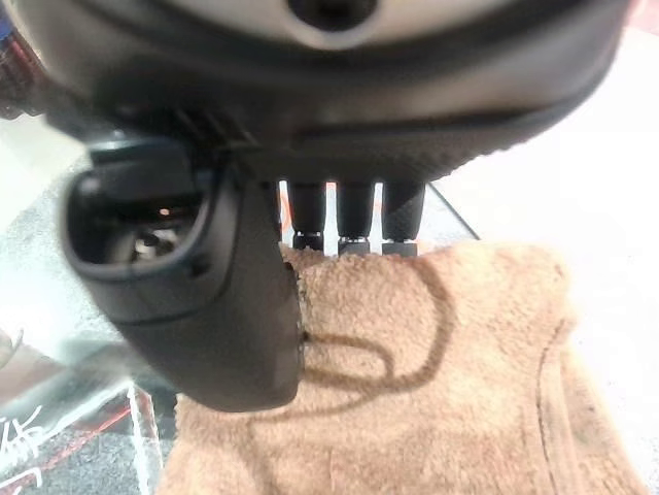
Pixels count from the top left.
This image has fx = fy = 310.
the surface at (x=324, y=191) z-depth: 5.3 inches
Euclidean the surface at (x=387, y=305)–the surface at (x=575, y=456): 3.6 inches
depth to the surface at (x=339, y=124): 1.9 inches
